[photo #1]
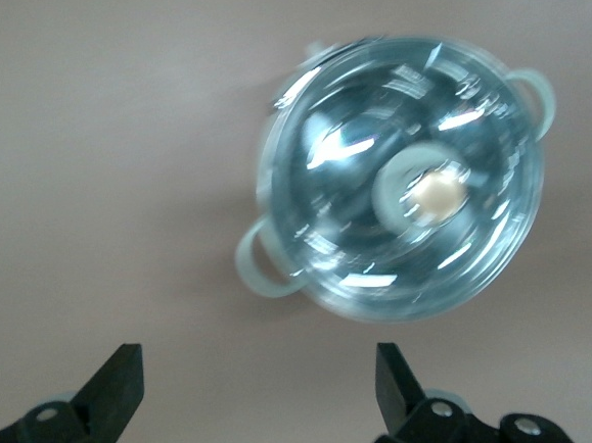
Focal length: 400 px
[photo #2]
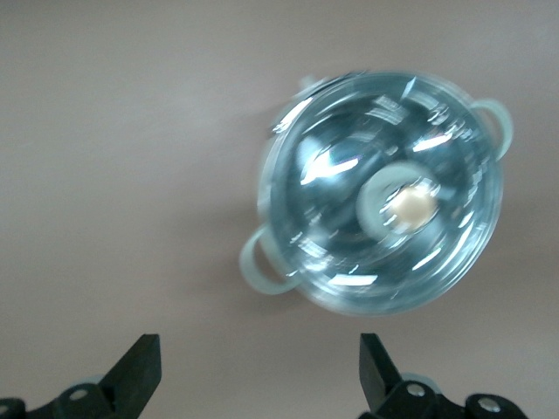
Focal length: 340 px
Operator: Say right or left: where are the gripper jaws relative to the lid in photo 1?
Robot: left
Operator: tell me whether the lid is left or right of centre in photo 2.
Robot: right
